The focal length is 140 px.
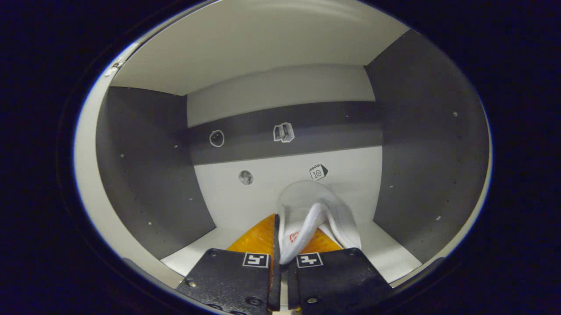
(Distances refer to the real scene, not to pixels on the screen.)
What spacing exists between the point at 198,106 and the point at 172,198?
283 millimetres

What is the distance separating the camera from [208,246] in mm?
269

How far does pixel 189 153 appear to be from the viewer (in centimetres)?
33.9

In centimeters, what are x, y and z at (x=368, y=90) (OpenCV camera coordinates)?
(21.1, -19.4, 25.1)

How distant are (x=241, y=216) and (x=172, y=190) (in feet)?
0.69

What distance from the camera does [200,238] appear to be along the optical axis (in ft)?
1.00

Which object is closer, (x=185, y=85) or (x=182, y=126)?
(x=185, y=85)

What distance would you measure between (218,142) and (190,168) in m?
0.12

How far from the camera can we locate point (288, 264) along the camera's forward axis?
2.39 inches

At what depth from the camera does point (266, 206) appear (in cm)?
35.1

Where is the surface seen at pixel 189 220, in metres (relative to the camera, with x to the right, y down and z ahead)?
(-0.243, 0.179, 0.280)

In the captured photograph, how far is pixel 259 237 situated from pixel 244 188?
26.4cm

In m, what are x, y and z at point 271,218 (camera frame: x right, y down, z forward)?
(-0.011, 0.070, 0.137)

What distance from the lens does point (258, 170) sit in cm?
33.1

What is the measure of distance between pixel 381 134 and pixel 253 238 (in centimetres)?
34.2

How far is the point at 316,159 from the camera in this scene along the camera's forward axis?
0.31 meters

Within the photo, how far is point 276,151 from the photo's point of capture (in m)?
0.32

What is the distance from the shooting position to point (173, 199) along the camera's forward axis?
24.7 cm

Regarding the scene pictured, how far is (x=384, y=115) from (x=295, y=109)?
0.21 metres

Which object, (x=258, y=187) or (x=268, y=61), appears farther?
(x=258, y=187)
